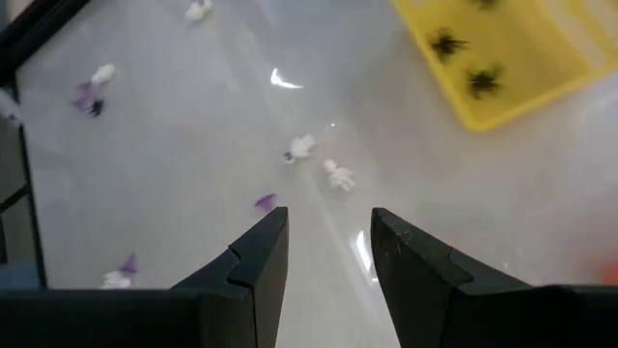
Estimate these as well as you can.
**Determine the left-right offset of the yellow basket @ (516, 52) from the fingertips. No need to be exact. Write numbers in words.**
right: fifteen centimetres

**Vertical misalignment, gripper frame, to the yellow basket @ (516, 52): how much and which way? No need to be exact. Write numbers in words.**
up: six centimetres

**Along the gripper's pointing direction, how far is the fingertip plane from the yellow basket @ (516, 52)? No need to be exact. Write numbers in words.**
seventeen centimetres

